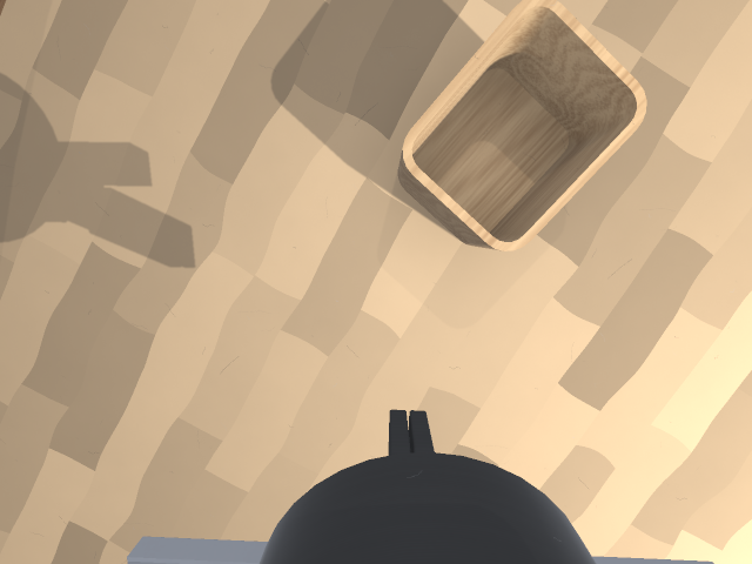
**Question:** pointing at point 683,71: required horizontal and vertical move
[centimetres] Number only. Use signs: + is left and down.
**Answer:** -16.3, -16.5

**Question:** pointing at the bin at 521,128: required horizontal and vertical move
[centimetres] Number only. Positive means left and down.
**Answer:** -7.1, -13.3

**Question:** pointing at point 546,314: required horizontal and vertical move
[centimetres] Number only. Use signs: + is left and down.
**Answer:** -9.5, -2.1

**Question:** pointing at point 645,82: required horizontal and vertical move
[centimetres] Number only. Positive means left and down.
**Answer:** -14.2, -15.9

